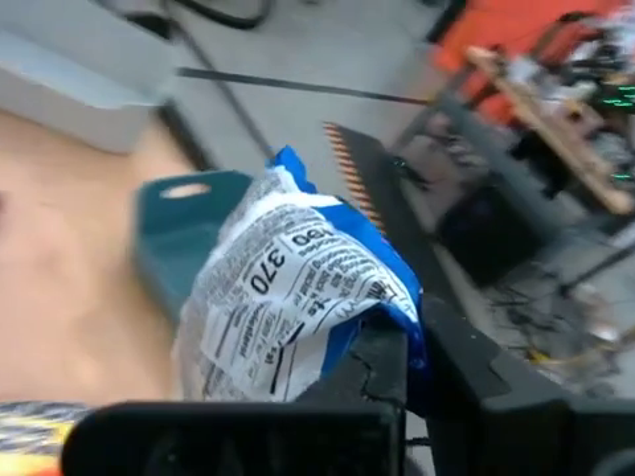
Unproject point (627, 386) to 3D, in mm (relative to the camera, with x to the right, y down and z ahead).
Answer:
(1975, 952, 2516)

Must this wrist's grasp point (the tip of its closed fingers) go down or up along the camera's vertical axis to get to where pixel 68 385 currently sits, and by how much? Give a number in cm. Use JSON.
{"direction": "down", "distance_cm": 9.0}

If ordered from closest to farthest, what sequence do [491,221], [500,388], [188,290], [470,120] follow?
1. [500,388]
2. [188,290]
3. [491,221]
4. [470,120]

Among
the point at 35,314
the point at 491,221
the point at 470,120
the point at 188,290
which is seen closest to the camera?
the point at 35,314

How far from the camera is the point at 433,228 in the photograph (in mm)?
2493

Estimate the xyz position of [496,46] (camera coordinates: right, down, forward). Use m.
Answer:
(1.161, -1.241, 2.664)

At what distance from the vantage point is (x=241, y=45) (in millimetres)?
2570

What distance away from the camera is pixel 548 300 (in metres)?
2.60

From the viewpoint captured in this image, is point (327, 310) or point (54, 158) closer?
point (327, 310)

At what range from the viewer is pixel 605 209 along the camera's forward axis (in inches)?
85.36

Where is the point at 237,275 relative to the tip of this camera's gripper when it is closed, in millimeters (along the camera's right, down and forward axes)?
(-42, -9, 6)

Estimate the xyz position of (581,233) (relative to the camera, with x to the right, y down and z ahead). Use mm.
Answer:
(1435, -25, 2187)

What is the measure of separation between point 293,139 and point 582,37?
6.274ft

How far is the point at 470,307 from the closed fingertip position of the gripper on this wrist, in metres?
2.27

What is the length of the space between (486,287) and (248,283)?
2.43 metres

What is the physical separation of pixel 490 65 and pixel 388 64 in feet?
5.49

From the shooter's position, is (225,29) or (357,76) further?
(357,76)

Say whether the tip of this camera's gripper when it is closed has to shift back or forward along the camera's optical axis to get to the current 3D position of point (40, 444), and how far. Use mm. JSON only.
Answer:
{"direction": "forward", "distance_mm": 170}

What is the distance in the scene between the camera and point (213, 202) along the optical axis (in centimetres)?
46.0

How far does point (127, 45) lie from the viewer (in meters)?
0.51

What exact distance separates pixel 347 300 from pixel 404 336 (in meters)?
0.02

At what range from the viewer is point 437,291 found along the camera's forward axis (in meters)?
2.13

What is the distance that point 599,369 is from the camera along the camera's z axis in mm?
2469

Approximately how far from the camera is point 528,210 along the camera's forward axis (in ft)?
6.83

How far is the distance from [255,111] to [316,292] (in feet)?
7.41

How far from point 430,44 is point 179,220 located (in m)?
4.97

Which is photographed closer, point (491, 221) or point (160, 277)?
point (160, 277)
